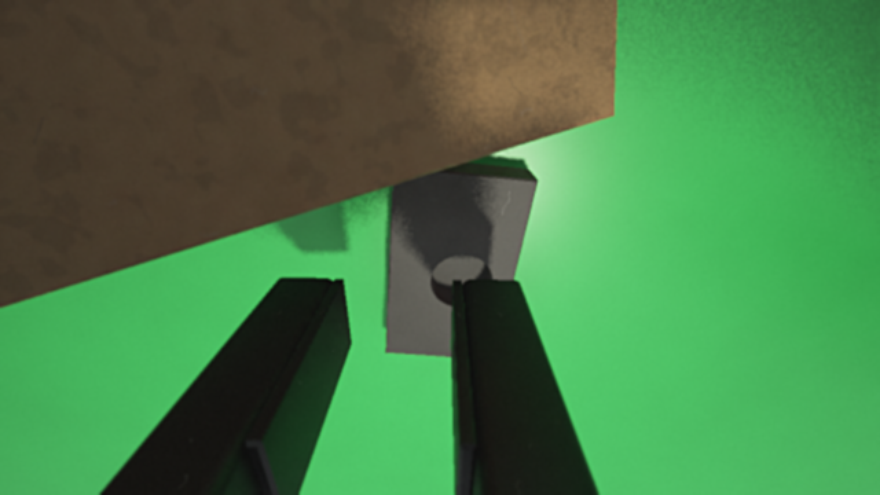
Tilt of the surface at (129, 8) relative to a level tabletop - 20°
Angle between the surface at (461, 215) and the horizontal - 0°
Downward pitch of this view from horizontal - 62°
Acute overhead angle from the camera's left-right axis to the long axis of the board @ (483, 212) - 84°
